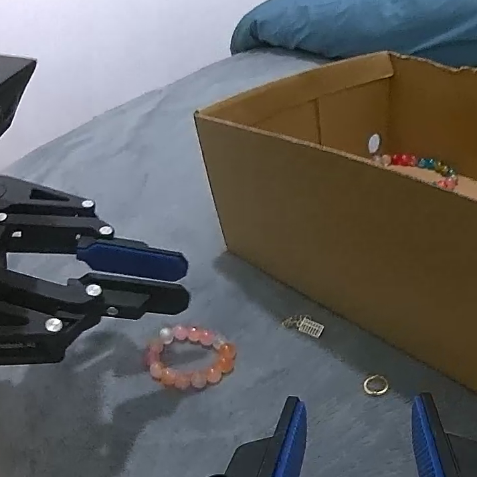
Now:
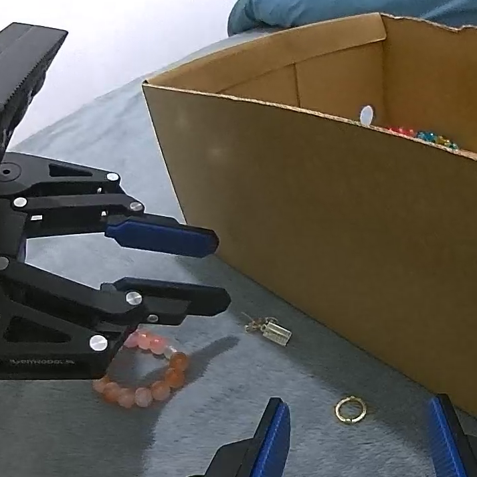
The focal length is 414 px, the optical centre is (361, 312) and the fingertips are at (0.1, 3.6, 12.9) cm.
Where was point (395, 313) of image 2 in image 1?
[410, 309]
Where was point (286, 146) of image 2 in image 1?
[312, 176]
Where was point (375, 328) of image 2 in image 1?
[394, 321]
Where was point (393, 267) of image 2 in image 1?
[409, 275]
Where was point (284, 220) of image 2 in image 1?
[318, 237]
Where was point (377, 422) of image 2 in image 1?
[398, 394]
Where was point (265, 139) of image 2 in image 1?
[294, 169]
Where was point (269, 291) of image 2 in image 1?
[300, 293]
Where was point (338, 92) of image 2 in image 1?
[351, 122]
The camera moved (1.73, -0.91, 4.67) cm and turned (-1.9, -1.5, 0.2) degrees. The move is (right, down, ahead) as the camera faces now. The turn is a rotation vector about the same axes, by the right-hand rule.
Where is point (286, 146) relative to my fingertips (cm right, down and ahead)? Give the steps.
Match in image 1: (312, 176)
Lens distortion: too large to triangulate
Depth ≈ 12.4 cm
Right of the camera ≈ -2.4 cm
Down from the camera ≈ -5.3 cm
From the fingertips = (right, down, depth) − fingertips = (-2.4, -5.3, 12.4) − (0.1, 3.6, 12.9) = (-2.5, -8.9, -0.5) cm
Between the fingers? no
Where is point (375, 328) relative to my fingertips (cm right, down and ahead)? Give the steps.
Match in image 1: (394, 321)
Lens distortion: small
Without the rotation = (394, 321) rotated by (1.9, 1.5, -0.2) degrees = (405, 307)
Shift in x = 405 − 375 = 30 px
Pixels from centre = 405 − 361 = 44 px
Depth = (focal length × move right − pixels from centre × move ahead) ÷ shift = (414 × 1.73 − 44 × 4.67) ÷ 30 = (716.22 − 205.48) ÷ 30 = 510.74 ÷ 30 = 17.0 cm
Right of the camera = (x − centre x) × depth ÷ focal length = (375 − 361) × 17.0 ÷ 414 = 0.6 cm
Down from the camera = (y − centre y) × depth ÷ focal length = (328 − 312) × 17.0 ÷ 414 = 0.7 cm
From the fingertips = (right, down, depth) − fingertips = (0.6, 0.7, 17.0) − (0.1, 3.6, 12.9) = (0.5, -2.9, 4.1) cm
Between the fingers? no
